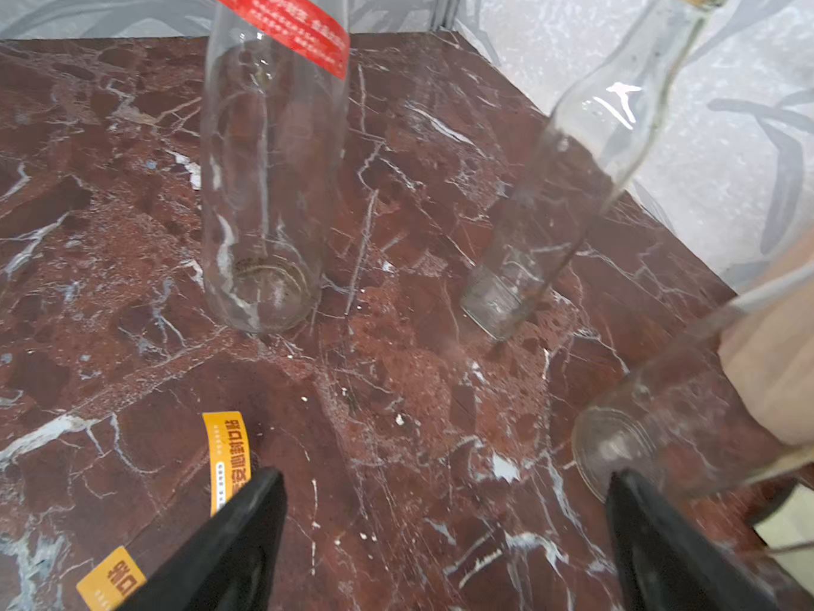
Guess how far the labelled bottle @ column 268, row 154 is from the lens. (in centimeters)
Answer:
20.6 cm.
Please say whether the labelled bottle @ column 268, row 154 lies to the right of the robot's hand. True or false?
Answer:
False.
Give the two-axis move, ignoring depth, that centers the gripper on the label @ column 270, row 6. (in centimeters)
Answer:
Left by 7.5 cm / up by 10.0 cm.
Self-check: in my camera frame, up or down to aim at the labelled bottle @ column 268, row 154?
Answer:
Up.
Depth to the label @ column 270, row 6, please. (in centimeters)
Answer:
17.0 cm.
